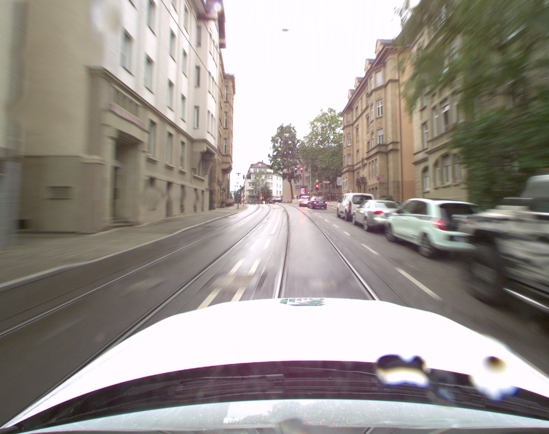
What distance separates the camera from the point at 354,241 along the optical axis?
29.1ft

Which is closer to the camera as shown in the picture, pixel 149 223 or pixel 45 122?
pixel 45 122

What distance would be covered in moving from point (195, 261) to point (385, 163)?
26.6 meters

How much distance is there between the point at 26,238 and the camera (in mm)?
10514

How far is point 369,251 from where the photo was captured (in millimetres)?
7318

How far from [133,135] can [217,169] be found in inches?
709

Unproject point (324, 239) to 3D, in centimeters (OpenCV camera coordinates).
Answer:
(173, 73, 928)

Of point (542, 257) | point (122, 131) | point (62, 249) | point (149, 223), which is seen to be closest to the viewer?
point (542, 257)

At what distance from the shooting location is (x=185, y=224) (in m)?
14.0

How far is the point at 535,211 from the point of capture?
9.85 ft

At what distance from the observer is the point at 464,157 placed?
28.2ft

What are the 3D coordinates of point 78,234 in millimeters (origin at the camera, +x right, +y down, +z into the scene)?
(-7342, 619, 11201)

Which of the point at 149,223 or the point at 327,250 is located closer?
the point at 327,250

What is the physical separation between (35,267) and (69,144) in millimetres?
7358

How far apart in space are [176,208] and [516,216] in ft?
61.0

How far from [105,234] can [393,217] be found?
10.7 meters

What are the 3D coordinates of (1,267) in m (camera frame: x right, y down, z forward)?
(-5.66, 1.00, 6.38)

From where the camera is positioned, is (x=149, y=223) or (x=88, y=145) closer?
(x=88, y=145)

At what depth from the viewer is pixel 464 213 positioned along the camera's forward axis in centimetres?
448

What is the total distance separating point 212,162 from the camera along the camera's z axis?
84.6ft

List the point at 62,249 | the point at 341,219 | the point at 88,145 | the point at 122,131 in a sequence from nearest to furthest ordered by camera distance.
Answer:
1. the point at 62,249
2. the point at 88,145
3. the point at 122,131
4. the point at 341,219

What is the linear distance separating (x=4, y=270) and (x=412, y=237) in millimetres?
9447

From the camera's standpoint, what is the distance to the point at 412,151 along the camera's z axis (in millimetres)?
26954
